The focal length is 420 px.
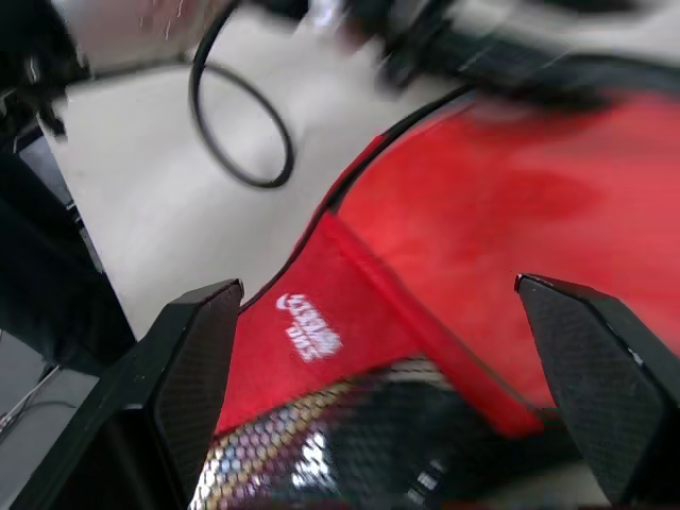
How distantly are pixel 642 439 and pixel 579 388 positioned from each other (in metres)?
0.016

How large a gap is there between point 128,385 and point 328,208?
0.493ft

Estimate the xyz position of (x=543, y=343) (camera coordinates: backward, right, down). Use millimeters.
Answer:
(-93, 46, 20)

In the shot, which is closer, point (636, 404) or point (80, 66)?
point (636, 404)

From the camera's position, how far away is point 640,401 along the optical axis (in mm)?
63

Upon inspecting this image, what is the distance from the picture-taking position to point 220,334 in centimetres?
8.7

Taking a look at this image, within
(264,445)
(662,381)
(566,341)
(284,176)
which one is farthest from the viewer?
(284,176)

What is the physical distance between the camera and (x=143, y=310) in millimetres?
237

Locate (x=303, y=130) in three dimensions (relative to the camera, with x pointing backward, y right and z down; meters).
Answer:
(-0.257, -0.019, -0.076)

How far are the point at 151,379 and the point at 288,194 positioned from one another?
0.181 metres

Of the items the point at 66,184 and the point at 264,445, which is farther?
the point at 66,184

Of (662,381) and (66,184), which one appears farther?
(66,184)

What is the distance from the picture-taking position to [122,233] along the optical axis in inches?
10.88

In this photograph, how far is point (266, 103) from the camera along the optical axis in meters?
0.278

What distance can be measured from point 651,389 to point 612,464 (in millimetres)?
18

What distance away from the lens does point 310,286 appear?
0.606ft

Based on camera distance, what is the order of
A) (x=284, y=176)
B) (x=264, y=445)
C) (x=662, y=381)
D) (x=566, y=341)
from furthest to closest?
(x=284, y=176), (x=264, y=445), (x=566, y=341), (x=662, y=381)

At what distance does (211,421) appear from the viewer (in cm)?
8.1

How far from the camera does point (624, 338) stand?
6.8 cm

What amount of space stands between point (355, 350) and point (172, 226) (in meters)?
0.154

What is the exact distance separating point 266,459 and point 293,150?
168 millimetres

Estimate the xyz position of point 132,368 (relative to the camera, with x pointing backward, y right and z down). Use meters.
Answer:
(-0.065, -0.031, 0.018)

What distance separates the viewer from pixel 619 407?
0.068 metres
